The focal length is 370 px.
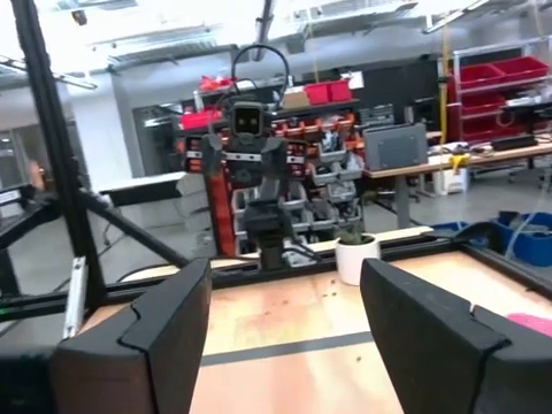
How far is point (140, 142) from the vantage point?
4.944 metres

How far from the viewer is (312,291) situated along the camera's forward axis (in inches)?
25.95

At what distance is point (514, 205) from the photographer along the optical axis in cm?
358.4

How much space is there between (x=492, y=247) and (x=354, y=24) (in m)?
4.748

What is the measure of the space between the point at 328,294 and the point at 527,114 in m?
4.525

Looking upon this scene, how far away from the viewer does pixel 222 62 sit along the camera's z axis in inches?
195.44

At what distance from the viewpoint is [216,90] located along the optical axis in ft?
13.689

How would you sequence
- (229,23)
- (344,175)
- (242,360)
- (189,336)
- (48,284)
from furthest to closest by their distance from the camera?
(229,23), (48,284), (344,175), (242,360), (189,336)

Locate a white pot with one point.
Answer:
(355, 255)

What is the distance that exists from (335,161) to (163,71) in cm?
364.2

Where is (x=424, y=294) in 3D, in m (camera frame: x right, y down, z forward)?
(0.032, 0.019, 0.081)

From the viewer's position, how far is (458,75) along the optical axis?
4.598m

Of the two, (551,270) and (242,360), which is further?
(551,270)

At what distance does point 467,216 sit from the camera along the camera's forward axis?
135.25 inches

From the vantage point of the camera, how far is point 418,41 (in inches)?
190.85

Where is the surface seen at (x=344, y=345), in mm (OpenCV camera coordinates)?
(88, 181, 490)

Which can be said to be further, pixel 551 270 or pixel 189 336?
pixel 551 270

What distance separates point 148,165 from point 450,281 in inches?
189.85
